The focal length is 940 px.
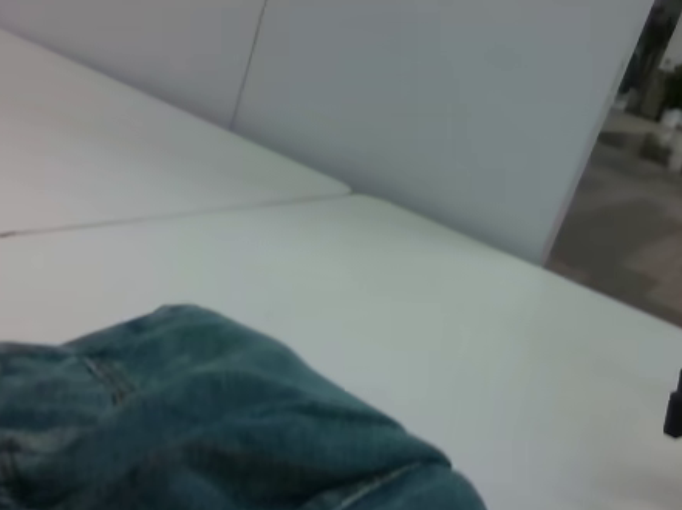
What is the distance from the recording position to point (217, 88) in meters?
1.14

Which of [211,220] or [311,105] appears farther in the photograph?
[311,105]

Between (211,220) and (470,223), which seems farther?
(470,223)

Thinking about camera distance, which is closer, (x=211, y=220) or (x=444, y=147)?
(x=211, y=220)

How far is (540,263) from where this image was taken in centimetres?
96.3

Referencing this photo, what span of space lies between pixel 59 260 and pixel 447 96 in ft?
1.72

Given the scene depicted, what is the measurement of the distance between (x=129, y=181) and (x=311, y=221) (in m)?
0.16

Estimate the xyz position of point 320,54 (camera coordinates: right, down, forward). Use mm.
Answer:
(-23, -226, 1070)

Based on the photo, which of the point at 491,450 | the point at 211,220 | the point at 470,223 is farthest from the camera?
the point at 470,223

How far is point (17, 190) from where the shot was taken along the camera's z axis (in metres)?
0.69

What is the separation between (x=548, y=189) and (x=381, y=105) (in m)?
0.21

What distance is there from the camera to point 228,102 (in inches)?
44.75

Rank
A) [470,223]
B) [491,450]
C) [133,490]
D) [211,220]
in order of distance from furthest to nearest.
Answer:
[470,223] → [211,220] → [491,450] → [133,490]

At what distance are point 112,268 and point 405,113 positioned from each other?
0.50 m

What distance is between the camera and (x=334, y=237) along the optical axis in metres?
0.82

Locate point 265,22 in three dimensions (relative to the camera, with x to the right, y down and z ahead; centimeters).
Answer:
(-8.8, -27.0, 110.2)

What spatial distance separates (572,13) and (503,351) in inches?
15.80

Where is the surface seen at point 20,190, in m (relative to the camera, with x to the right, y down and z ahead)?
(-0.234, -0.047, 0.692)

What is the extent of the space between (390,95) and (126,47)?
0.38 metres

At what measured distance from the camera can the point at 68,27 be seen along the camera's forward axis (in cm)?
124.0

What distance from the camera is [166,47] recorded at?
1173 millimetres

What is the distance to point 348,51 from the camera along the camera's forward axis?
1052 millimetres

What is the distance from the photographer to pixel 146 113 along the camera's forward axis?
1.05 meters
